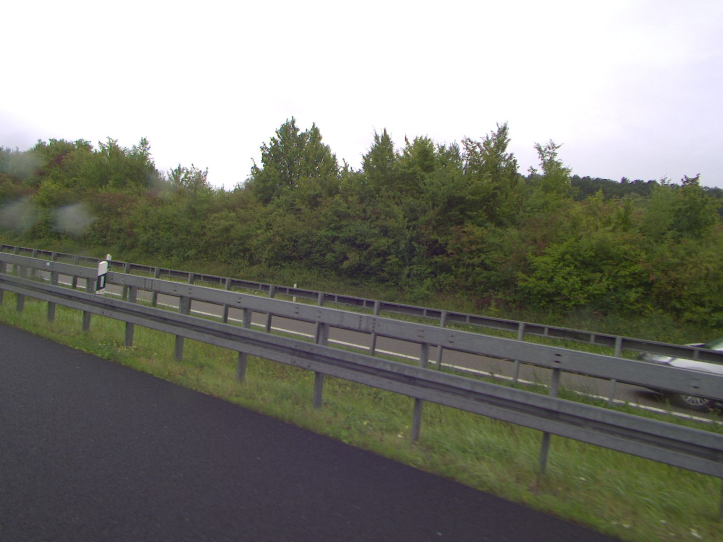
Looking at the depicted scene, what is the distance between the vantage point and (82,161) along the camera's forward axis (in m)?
49.7

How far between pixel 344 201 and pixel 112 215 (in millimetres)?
25344

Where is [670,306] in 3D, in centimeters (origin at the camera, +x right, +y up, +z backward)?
(1242, -140, -1854)

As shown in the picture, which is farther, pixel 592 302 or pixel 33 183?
pixel 33 183

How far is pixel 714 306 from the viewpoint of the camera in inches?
691

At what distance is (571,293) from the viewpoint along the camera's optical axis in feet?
66.4

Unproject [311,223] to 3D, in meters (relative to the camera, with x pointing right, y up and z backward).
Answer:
(-3.05, 2.73, -26.87)

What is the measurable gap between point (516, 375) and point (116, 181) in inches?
1765

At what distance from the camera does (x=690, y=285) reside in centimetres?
1823

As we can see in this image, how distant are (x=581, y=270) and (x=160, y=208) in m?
30.3

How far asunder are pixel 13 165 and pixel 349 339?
62805 mm

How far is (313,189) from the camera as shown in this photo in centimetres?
2944

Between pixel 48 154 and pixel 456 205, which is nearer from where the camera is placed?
pixel 456 205

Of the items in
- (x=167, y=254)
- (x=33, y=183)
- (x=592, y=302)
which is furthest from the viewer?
(x=33, y=183)

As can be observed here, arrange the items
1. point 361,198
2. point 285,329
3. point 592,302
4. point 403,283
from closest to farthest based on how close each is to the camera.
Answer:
point 285,329, point 592,302, point 403,283, point 361,198

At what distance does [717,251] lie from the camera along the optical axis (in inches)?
735

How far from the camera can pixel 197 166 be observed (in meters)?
39.4

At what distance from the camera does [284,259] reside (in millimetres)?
27593

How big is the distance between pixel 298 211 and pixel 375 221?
586 cm

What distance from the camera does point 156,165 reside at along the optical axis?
146ft

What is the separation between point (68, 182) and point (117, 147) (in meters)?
8.22

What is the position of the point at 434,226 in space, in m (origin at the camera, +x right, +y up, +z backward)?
(4.02, 2.38, -25.16)

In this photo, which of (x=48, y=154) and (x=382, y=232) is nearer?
(x=382, y=232)
